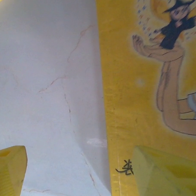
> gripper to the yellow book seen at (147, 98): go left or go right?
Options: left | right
right
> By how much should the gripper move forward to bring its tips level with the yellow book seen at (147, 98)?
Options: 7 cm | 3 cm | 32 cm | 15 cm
3 cm
